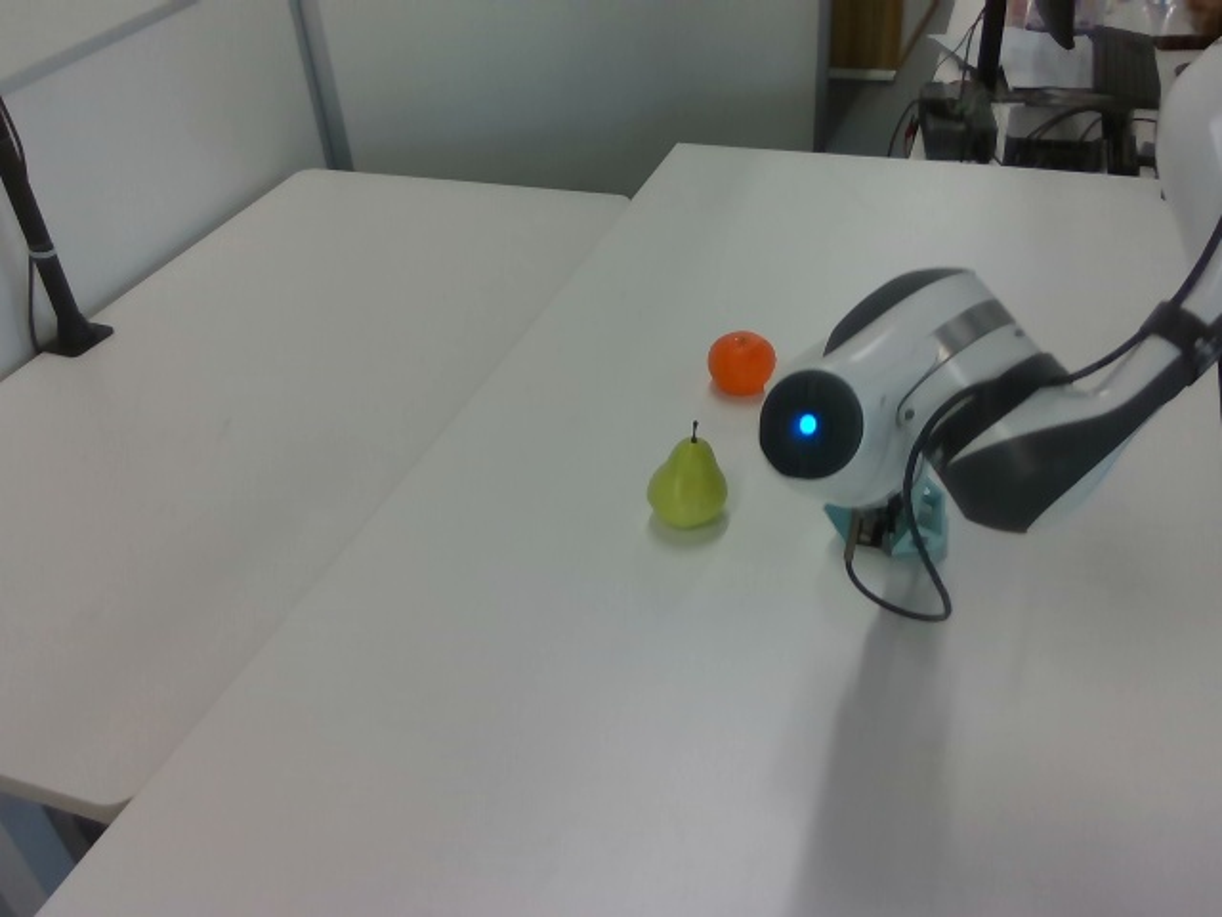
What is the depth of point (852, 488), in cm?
74.2
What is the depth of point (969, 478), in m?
0.71
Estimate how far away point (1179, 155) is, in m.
0.70
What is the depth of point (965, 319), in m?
0.71
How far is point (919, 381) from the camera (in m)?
0.72
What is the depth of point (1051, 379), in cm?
70.6
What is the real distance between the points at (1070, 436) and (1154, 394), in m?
0.06
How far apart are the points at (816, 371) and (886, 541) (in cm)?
30.3
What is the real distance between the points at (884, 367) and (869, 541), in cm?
26.0
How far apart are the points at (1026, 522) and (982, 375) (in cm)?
9.4
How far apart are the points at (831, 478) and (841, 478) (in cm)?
0.7
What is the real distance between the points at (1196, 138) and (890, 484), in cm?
28.4
